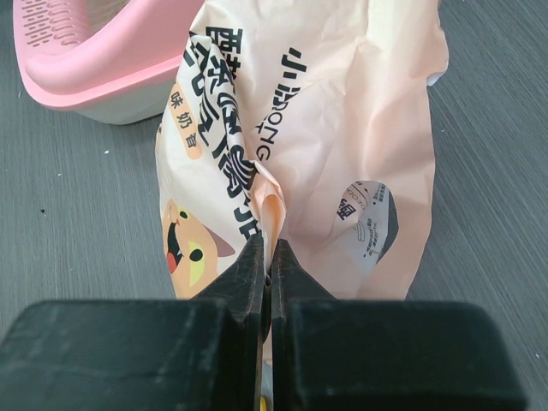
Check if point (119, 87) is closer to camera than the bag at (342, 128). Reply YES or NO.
NO
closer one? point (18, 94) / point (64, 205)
Point (64, 205)
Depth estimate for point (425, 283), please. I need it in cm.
~28.0 cm
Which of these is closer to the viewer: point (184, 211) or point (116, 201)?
Point (184, 211)
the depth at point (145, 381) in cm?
~3.0 cm
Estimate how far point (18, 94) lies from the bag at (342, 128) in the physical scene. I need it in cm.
~48.2 cm
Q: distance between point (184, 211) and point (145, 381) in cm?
~16.5 cm
